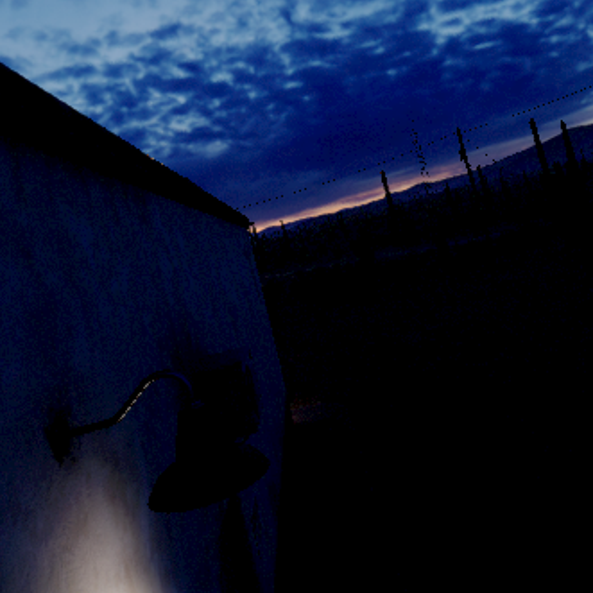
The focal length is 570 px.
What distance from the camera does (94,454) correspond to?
103 inches

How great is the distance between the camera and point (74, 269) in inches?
109

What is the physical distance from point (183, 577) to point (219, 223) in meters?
5.86

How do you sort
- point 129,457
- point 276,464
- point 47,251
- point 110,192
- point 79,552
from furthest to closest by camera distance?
point 276,464
point 110,192
point 129,457
point 47,251
point 79,552

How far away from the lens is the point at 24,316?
221 centimetres

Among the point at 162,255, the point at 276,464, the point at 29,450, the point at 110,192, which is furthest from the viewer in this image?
the point at 276,464

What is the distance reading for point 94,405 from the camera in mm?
2712

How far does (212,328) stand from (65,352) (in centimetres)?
361

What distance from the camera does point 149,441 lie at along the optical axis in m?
3.39

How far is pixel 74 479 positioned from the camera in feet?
7.87

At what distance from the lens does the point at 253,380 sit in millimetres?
5066

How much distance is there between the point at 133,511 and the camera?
2.96m

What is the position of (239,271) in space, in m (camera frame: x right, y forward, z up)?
(-1.01, 9.95, 0.50)

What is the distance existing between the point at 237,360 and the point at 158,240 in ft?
3.68

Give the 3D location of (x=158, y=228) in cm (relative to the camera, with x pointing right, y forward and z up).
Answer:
(-112, 464, 58)

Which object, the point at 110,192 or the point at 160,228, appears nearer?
the point at 110,192

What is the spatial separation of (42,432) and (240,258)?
8633mm

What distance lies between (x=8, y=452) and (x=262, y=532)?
192 inches

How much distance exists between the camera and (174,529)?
354cm

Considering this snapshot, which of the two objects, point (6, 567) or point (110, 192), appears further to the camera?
point (110, 192)

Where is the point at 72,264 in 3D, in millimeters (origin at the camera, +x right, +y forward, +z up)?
(-1058, 2752, 173)

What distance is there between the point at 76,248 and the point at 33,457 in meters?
1.07
